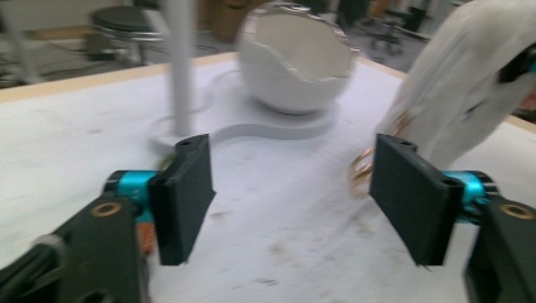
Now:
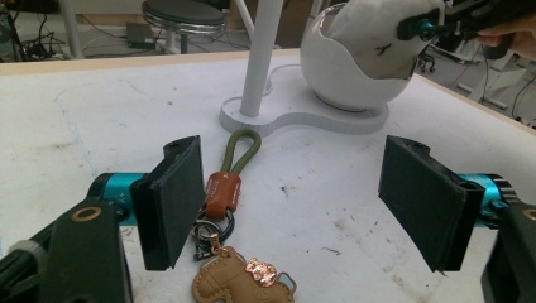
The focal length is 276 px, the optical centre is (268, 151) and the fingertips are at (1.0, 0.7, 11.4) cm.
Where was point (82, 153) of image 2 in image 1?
out of view
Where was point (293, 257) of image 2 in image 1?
[223, 295]
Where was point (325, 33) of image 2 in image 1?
[258, 36]
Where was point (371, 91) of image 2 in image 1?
[311, 92]
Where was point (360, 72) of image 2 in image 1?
[295, 75]
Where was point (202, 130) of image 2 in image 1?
[131, 158]
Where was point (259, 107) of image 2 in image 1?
[191, 125]
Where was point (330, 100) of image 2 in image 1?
[273, 106]
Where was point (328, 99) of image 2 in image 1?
[271, 104]
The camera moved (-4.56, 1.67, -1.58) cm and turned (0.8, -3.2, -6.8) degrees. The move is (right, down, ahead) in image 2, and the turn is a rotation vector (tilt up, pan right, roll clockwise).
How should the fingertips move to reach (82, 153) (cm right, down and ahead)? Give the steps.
Match in image 1: out of view, so can't triangulate
Depth ≈ 20.9 cm
Right of the camera = (x − centre x) × depth / focal length = (82 − 268) × 20.9 / 276 = -14.1 cm
Down from the camera = (y − centre y) × depth / focal length = (153 − 151) × 20.9 / 276 = 0.2 cm
Offset = (right, down, depth) − fingertips = (-14.1, 0.2, 20.9) − (1.0, 0.7, 11.4) = (-15.1, -0.5, 9.5) cm
If I closed now, would that point be between the fingertips? no
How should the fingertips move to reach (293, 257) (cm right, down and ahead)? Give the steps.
Match in image 1: (223, 295)
Lens distortion: small
Without the rotation = (223, 295) rotated by (-0.8, 3.2, 6.8) degrees = (222, 293)
Parallax in x = 222 − 293 = -71 px
Pixels from centre = 222 − 268 = -46 px
Depth = (focal length × move right − pixels from centre × move ahead) / parallax = (276 × (-4.56) − (-46) × (-1.58)) / (-71) = (-1258.56 − 72.68) / (-71) = -1331.24 / (-71) = 18.7 cm
Right of the camera = (x − centre x) × depth / focal length = (293 − 268) × 18.7 / 276 = 1.7 cm
Down from the camera = (y − centre y) × depth / focal length = (257 − 151) × 18.7 / 276 = 7.2 cm
Offset = (right, down, depth) − fingertips = (1.7, 7.2, 18.7) − (1.0, 0.7, 11.4) = (0.7, 6.5, 7.3) cm
If I closed now, would that point be between the fingertips? no
